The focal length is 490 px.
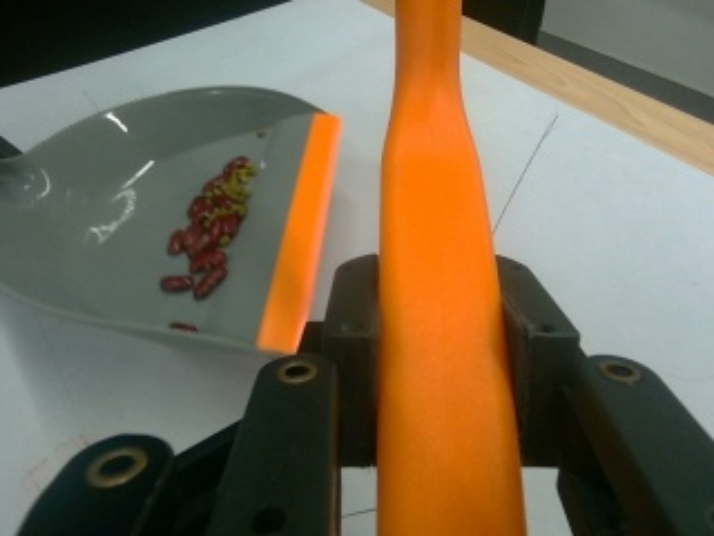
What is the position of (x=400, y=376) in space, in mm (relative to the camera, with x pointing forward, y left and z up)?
(80, -7, -18)

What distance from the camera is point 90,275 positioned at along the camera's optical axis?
25.4 centimetres

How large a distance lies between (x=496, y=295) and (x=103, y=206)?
0.846 ft

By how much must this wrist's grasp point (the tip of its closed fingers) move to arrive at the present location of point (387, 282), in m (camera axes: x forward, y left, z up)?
(-0.020, 0.010, 0.004)

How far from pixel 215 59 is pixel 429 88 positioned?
388mm

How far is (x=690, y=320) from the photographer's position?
24.2cm

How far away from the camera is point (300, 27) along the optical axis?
1.597ft

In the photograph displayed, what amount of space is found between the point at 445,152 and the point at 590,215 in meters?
0.225

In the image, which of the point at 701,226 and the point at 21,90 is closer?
the point at 701,226

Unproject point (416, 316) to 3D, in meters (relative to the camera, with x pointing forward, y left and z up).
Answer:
(0.086, -0.011, -0.009)

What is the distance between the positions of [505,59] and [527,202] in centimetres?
23.5

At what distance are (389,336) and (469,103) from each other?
34.5 centimetres

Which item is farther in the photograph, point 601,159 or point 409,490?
point 601,159

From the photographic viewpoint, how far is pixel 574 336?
0.241 feet

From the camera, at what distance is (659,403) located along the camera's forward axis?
6.1cm

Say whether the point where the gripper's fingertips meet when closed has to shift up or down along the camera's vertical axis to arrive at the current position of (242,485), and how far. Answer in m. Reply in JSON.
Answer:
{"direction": "down", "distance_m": 0.016}

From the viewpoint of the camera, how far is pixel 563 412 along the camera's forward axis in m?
0.074

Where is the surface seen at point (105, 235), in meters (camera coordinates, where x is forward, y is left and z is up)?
(0.270, 0.136, 0.018)

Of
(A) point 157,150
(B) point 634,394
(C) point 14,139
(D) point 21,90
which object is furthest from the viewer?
(D) point 21,90

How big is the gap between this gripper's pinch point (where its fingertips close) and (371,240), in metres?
0.183

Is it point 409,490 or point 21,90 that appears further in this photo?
point 21,90

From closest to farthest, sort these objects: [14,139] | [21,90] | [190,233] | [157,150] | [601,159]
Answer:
[190,233] < [157,150] < [601,159] < [14,139] < [21,90]

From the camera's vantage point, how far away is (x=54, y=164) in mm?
265

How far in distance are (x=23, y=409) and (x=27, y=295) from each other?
0.203ft

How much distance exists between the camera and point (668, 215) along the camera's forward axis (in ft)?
0.963

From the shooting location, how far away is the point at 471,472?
7.1 cm

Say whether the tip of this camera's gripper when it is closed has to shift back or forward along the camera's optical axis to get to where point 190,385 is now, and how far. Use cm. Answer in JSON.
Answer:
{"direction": "forward", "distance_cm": 12.6}
